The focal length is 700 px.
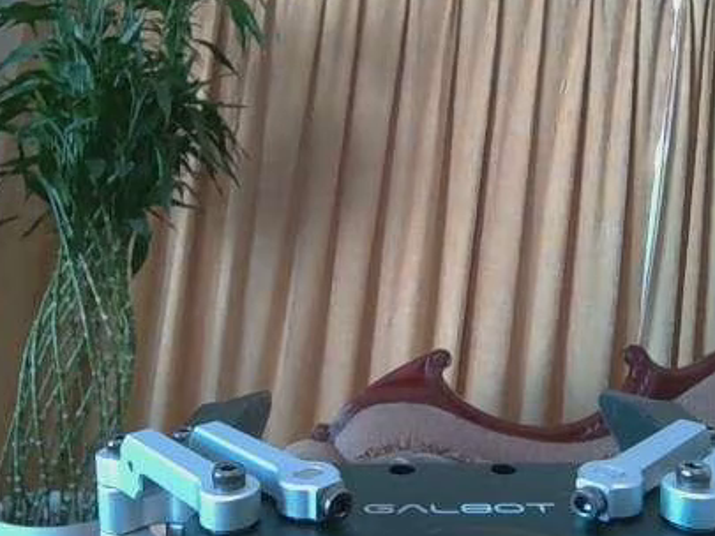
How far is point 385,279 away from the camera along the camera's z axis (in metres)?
2.631

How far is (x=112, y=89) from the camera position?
1.926 metres

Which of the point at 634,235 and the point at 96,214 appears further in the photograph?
the point at 634,235

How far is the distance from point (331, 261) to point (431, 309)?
16.59 inches

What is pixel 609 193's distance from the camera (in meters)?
2.471

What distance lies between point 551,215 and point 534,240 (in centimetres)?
11.2

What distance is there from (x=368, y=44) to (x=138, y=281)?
4.151 ft

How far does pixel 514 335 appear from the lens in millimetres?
2541

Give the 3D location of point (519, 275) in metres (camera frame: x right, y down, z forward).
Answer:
(0.601, 0.028, 2.537)

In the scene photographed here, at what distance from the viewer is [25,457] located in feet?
6.649

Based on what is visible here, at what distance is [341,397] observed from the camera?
2580 millimetres

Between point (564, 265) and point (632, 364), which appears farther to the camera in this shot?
point (564, 265)

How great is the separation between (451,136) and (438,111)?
10.4cm

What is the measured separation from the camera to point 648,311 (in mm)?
2448

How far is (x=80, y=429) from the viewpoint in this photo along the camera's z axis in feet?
6.989

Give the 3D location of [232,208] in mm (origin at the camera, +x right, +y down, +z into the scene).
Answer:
(-477, -229, 2696)

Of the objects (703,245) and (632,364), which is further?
(703,245)

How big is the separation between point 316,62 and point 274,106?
0.236 m

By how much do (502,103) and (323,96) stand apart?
2.232ft

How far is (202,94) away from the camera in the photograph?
270.2 centimetres

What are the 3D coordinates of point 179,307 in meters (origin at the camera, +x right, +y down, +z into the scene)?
(-0.672, 0.148, 2.690)
